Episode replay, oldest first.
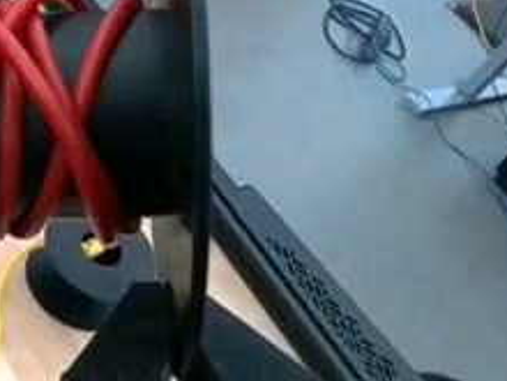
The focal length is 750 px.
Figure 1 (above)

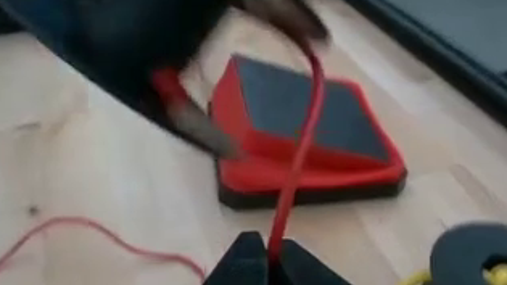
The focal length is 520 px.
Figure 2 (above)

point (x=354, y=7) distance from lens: 0.55m.
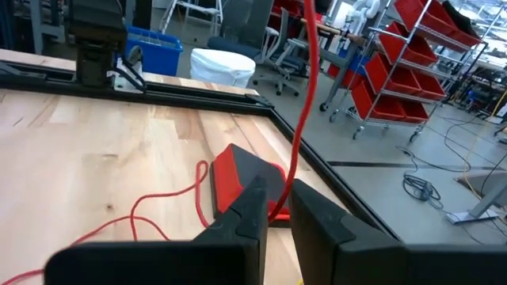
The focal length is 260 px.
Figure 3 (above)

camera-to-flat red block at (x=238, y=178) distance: 0.29m.
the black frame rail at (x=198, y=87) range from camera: 0.60m.
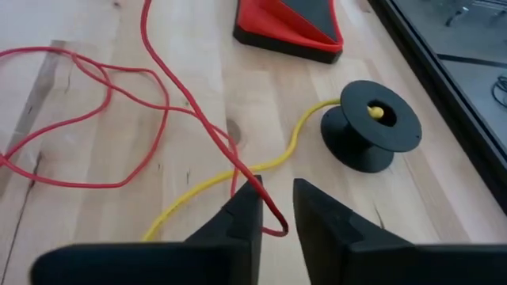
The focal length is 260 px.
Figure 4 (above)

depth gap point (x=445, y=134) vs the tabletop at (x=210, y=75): 0.03m.
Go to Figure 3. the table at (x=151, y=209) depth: 0.28m.
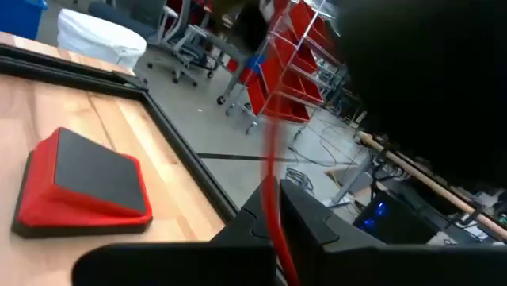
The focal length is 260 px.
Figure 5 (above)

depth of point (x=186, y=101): 2.90m.
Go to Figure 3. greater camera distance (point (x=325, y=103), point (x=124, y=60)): Point (x=325, y=103).
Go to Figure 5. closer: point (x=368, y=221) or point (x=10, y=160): Point (x=10, y=160).
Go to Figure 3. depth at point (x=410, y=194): 2.16m.
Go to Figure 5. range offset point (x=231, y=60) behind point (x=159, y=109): 3.02m.
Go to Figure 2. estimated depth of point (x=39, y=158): 0.34m.
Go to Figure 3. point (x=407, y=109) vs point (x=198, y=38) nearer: Point (x=407, y=109).
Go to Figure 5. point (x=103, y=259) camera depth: 0.03m.
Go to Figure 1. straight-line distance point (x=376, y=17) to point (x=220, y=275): 2.59m.
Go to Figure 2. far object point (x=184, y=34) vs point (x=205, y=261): Point (x=205, y=261).
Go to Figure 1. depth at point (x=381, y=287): 1.92m.
